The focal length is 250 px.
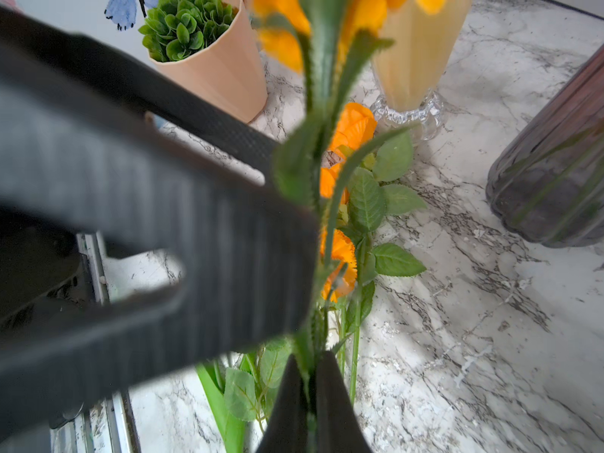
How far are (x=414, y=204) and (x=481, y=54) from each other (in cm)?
24.9

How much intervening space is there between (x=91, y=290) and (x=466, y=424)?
1.487 ft

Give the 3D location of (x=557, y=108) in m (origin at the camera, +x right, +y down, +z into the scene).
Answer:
(0.173, -0.075, 0.169)

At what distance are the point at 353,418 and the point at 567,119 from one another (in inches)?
8.47

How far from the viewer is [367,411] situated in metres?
0.22

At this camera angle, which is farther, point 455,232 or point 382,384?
point 455,232

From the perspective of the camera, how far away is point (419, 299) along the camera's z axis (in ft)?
0.81

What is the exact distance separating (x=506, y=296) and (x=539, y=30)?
34.0 cm

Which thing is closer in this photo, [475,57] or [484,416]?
[484,416]

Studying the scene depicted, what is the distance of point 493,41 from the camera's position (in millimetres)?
339

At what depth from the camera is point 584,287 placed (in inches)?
8.47

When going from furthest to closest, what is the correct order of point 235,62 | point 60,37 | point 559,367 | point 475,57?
1. point 475,57
2. point 235,62
3. point 559,367
4. point 60,37

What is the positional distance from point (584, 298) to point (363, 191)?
203 millimetres

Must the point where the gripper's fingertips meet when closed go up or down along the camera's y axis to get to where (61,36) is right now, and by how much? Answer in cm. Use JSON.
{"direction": "up", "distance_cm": 10.0}

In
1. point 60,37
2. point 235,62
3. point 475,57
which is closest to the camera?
point 60,37

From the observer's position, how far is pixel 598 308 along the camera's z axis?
208mm

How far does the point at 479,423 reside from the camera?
20.1 cm

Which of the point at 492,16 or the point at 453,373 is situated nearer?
the point at 453,373

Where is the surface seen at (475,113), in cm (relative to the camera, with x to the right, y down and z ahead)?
(21.1, -12.9, 30.5)

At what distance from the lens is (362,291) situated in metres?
0.24

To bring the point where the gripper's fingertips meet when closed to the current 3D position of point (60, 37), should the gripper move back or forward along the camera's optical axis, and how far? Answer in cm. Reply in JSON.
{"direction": "back", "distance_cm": 2.4}

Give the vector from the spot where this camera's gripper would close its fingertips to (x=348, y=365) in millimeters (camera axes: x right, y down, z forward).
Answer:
(43, 72, 143)

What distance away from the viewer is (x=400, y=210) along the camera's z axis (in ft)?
0.83

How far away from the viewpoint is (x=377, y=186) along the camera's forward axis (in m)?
0.25

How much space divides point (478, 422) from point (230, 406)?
211 mm

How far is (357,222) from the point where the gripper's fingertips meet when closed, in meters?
0.17

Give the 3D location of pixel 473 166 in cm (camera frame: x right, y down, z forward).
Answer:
(19.1, -6.3, 28.0)
